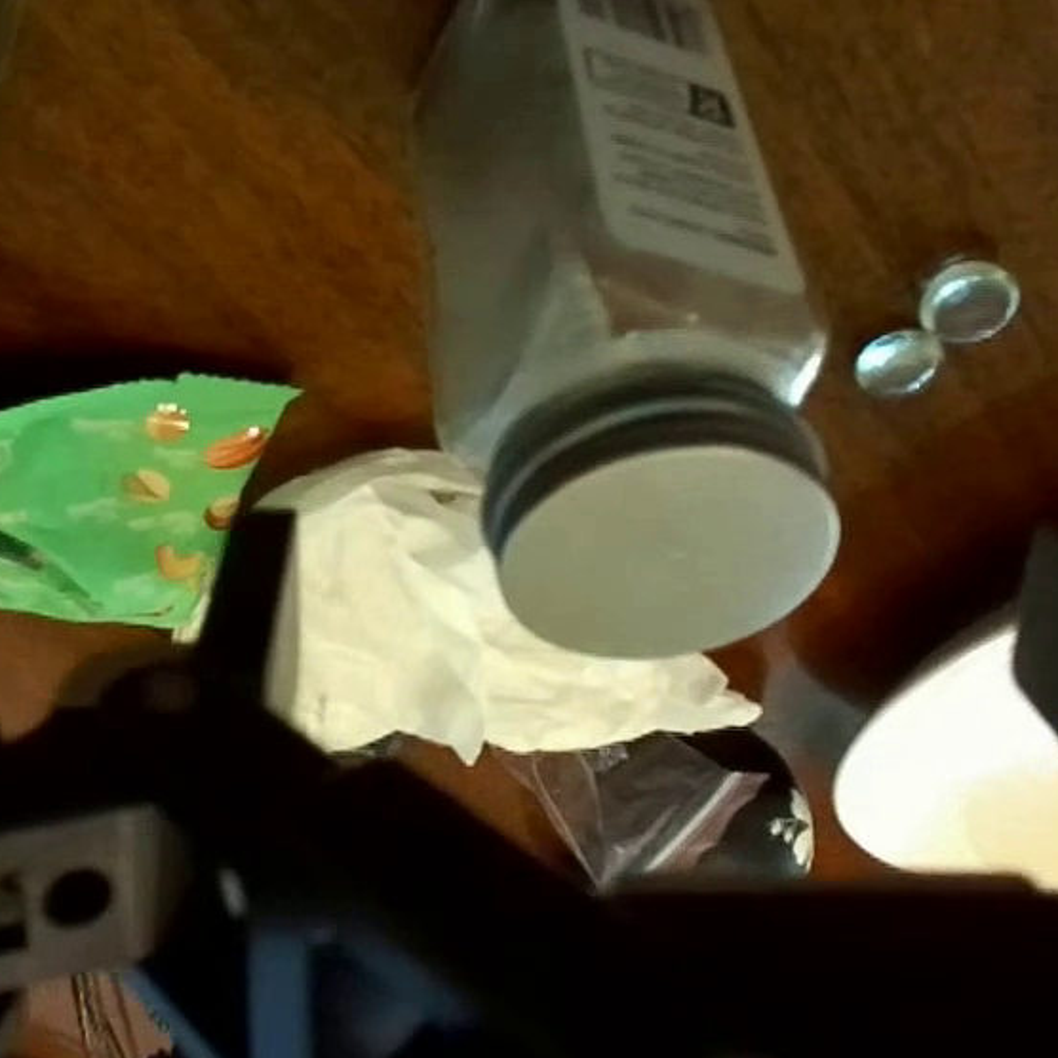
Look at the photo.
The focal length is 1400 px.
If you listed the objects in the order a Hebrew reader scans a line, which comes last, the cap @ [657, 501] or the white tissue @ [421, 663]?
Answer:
the white tissue
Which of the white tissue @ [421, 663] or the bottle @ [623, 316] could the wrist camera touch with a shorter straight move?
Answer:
the bottle
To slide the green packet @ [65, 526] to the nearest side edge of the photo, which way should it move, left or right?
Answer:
left
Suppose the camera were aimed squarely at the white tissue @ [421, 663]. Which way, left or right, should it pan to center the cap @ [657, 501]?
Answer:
right
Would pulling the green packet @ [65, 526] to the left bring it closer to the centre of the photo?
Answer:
no
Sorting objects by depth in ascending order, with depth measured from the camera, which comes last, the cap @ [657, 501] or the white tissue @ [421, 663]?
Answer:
the white tissue
